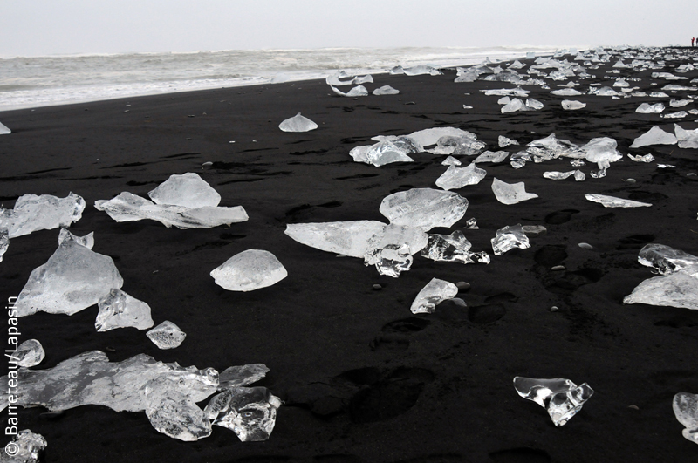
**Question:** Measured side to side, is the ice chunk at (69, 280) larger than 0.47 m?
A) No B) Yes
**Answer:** B) Yes

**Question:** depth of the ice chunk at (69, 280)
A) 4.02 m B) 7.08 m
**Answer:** A) 4.02 m

